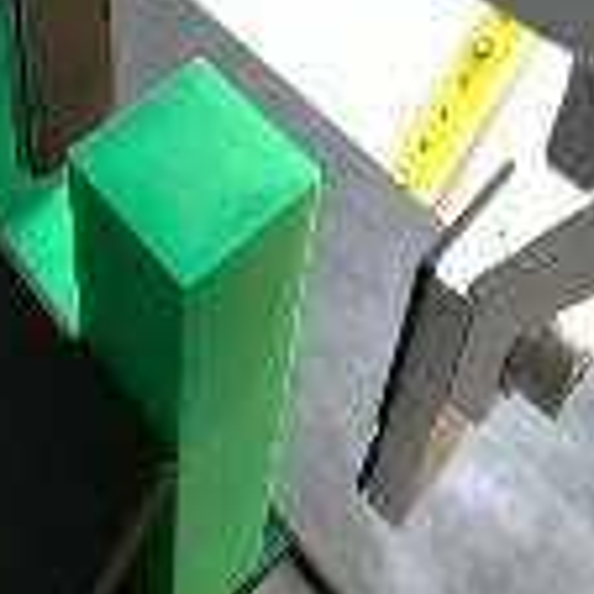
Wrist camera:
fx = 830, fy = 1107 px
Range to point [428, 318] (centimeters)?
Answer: 11.0
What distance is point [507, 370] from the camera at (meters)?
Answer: 0.110
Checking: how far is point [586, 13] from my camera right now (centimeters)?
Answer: 7.2
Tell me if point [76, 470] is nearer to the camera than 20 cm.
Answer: yes
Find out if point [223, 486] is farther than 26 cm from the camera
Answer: no
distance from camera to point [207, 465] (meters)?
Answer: 0.157
